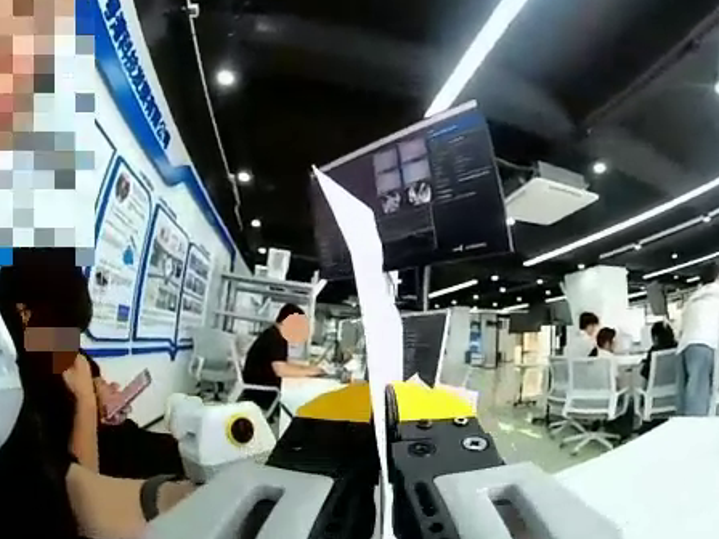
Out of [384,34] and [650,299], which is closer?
[384,34]

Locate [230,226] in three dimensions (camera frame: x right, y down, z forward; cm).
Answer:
(-201.2, -62.0, 495.6)

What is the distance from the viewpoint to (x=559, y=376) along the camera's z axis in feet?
9.052

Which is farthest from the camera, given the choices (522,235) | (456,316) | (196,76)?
(456,316)

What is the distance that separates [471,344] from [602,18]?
15.407 ft

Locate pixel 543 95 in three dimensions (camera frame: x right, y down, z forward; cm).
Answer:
(145.4, -135.6, 212.9)

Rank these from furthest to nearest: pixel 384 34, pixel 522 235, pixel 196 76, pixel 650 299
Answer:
1. pixel 522 235
2. pixel 650 299
3. pixel 196 76
4. pixel 384 34

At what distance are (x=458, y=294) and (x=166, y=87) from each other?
507.4 centimetres

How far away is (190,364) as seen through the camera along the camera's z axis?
11.436 ft

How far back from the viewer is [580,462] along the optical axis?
2041 millimetres

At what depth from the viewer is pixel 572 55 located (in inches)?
66.35

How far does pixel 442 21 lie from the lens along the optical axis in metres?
1.702

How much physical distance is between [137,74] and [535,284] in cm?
596.5

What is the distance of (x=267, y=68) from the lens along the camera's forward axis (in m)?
2.226

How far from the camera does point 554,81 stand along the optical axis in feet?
6.446

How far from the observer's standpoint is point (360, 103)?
2.558 metres

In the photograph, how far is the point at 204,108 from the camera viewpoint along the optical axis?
8.572 ft

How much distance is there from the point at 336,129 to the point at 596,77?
2327mm

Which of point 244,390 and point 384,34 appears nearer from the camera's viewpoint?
point 384,34

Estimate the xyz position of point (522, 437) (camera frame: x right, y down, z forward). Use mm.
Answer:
(1742, 1921, 3108)

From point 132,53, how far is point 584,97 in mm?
3271

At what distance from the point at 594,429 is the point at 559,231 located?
2.917 metres
